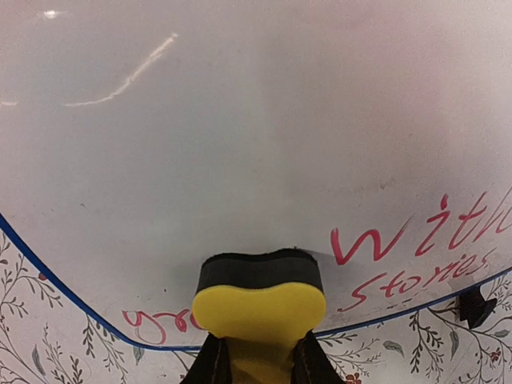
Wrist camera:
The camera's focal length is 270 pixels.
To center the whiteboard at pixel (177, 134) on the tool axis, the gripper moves 0.7 inches left and 2.9 inches up.
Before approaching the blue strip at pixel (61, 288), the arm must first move 3.4 inches left and 0.4 inches up.
